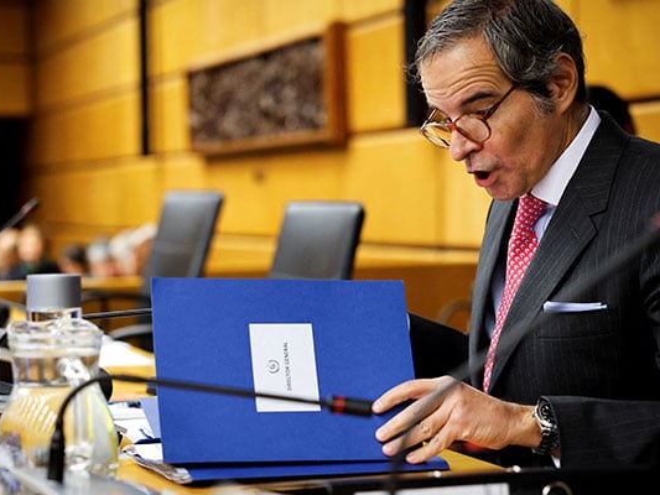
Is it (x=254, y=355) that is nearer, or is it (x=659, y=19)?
(x=254, y=355)

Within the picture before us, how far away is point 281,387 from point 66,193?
9849 millimetres

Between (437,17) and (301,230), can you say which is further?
(301,230)

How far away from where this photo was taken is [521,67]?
174cm

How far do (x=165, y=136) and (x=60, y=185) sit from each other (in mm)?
3139

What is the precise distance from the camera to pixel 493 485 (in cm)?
116

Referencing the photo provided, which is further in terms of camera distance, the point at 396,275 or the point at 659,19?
the point at 396,275

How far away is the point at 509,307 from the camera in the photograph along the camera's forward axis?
1.83 meters

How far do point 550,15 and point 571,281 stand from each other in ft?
1.36

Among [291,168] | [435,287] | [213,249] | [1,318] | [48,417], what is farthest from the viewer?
[213,249]

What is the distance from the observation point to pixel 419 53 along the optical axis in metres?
1.84

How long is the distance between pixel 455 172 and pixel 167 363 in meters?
3.66

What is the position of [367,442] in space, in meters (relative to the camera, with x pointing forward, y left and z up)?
(1.47, -0.05, -0.25)

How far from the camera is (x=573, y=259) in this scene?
1720 millimetres

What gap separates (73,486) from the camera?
3.91 ft

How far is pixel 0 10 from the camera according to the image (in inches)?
461

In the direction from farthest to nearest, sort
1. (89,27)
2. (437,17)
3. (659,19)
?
(89,27) → (659,19) → (437,17)

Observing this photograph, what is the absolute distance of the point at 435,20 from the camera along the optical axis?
1.83 m

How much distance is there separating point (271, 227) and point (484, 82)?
16.3ft

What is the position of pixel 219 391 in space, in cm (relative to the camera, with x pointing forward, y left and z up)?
(123, 12, -15)

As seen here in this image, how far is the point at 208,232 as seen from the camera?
13.2 ft

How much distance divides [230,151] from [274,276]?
3800 millimetres

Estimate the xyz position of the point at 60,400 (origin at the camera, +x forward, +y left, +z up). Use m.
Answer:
(1.30, 0.30, -0.17)
